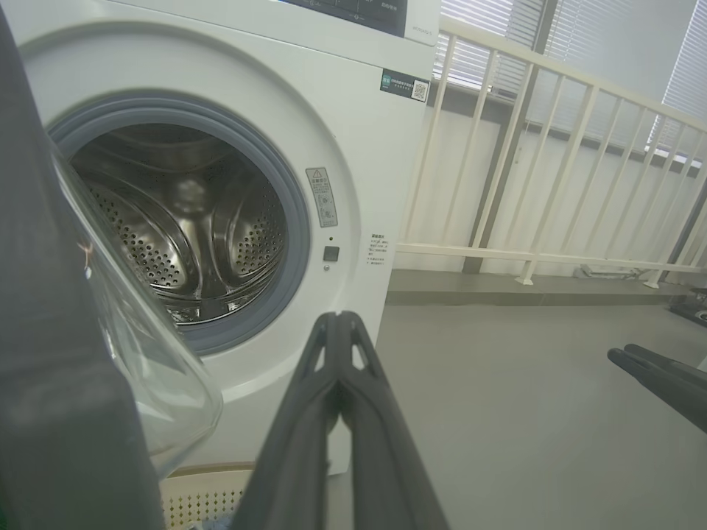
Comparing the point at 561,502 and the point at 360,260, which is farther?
the point at 561,502

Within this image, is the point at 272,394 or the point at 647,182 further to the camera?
the point at 647,182

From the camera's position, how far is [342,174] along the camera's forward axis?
0.489 m

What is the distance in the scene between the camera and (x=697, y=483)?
2.727ft

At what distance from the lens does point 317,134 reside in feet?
1.517

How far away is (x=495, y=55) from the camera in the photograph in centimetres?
140.6

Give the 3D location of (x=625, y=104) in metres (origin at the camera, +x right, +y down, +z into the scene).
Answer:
(1.266, -0.747, 1.692)

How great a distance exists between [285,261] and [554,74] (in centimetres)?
157.7

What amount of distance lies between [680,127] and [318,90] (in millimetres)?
2263

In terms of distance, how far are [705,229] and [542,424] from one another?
209.3 cm

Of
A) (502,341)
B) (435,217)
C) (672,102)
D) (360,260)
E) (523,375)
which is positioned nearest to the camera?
(360,260)

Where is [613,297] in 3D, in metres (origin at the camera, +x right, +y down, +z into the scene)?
(1.434, 0.181, 1.980)

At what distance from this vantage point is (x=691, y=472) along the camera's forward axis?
0.864 metres

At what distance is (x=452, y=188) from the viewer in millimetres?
1613

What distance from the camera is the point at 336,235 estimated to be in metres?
0.523

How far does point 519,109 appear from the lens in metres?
1.545

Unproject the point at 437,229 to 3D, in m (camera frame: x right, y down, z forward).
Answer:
(0.382, -0.159, 1.662)

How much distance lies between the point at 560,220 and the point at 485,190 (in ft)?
1.501

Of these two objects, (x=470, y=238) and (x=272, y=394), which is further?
(x=470, y=238)

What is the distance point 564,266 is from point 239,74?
201.4cm

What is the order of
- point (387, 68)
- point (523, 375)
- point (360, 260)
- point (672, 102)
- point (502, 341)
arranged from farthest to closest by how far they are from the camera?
point (672, 102), point (502, 341), point (523, 375), point (360, 260), point (387, 68)

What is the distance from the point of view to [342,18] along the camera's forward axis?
0.414 meters

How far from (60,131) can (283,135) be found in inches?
9.31
